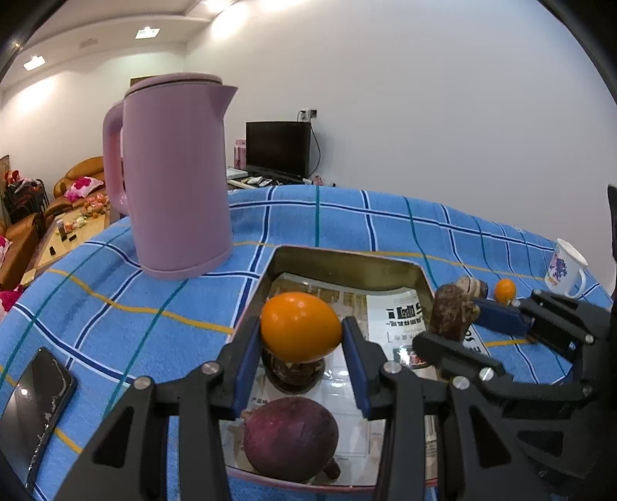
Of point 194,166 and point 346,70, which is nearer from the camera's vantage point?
point 194,166

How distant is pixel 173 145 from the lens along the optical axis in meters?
0.181

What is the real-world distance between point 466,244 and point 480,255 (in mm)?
37

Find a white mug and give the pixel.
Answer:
[565, 268]

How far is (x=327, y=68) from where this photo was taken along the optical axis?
1.289 m

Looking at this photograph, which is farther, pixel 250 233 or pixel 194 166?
pixel 250 233

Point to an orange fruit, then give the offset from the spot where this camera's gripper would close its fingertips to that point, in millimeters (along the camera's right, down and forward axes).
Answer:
(301,332), offset (0, -5, -32)

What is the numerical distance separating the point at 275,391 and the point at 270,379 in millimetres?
13

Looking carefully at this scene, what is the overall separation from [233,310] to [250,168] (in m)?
2.100

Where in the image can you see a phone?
(37, 409)

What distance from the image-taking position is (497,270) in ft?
1.028

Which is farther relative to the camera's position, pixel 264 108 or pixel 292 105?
pixel 264 108

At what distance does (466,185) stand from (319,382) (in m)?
1.390

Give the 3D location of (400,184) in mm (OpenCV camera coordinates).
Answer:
(620, -502, 1344)

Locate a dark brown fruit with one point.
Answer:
(293,376)

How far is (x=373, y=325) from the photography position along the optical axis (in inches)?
8.16

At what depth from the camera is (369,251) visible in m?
0.314

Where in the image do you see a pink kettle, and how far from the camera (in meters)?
(174, 174), 0.196 meters

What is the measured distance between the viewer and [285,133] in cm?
163.4

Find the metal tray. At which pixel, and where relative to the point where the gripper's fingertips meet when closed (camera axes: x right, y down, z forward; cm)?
(347, 264), offset (4.6, -3.4, 10.3)

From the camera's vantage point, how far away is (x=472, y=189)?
1030mm

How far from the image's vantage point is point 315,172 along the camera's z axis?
1.757 m

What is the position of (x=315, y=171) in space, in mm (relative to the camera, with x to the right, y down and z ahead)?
(103, -730, 1755)
